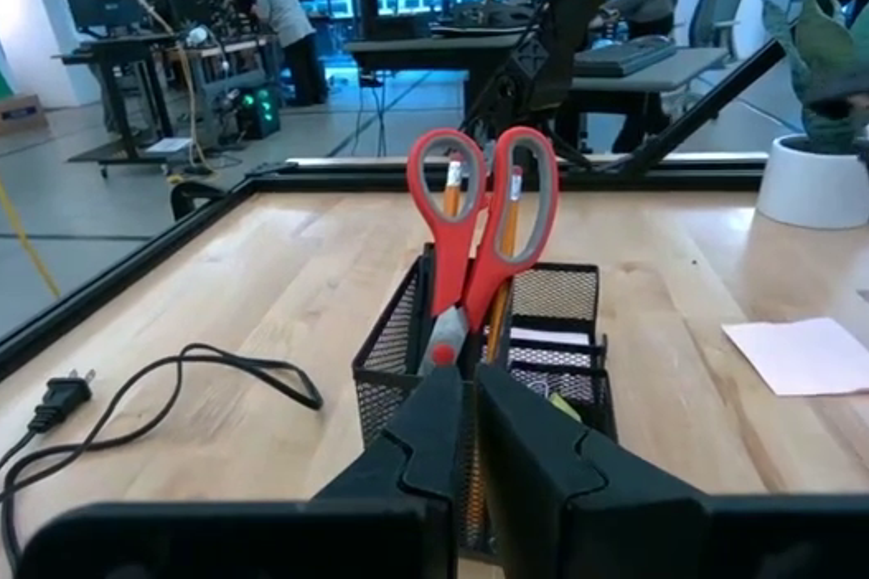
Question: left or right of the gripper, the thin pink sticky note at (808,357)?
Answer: right

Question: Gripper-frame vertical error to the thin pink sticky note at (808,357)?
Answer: down: 10.8 cm

